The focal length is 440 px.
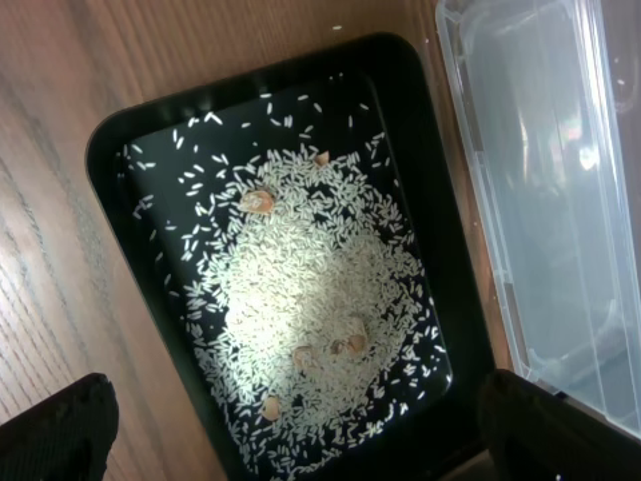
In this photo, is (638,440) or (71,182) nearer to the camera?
(71,182)

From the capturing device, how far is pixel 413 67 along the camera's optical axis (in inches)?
9.91

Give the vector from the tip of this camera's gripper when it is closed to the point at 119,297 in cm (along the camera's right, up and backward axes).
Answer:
(-10.9, 0.1, -14.8)

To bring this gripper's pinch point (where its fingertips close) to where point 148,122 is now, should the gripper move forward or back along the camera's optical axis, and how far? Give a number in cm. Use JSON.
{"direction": "forward", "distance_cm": 12.6}

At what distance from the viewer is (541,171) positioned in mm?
341

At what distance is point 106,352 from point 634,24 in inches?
18.39

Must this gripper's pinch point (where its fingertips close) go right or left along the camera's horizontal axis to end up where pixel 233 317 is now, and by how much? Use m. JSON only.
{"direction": "left", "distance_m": 0.048}

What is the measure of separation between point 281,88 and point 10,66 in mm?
142

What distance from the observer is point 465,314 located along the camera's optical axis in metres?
0.311

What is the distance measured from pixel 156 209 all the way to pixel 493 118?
0.790ft

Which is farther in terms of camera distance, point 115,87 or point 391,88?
point 391,88

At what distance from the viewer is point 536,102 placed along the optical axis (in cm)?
32.9

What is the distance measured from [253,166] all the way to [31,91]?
0.122 m

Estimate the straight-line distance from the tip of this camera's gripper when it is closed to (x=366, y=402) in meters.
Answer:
0.236

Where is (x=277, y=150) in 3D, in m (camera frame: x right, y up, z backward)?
(-0.027, 0.055, -0.264)

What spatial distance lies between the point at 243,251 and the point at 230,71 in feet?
0.349

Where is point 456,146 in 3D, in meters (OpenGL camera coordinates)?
(0.096, 0.067, -0.314)

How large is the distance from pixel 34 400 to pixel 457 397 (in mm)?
288

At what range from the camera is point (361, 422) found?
0.313 m

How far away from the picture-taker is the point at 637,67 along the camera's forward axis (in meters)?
0.375

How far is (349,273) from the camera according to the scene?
293 millimetres

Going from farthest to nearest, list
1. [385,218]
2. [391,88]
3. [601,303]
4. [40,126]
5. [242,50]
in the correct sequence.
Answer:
[601,303]
[385,218]
[391,88]
[242,50]
[40,126]

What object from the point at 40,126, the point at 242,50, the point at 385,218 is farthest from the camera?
the point at 385,218

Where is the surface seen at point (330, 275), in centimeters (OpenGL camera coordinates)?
(0.6, -2.3, -28.7)

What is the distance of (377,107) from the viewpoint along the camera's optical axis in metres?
0.286

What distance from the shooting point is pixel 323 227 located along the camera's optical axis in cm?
28.1

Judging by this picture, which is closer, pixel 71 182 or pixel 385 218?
pixel 71 182
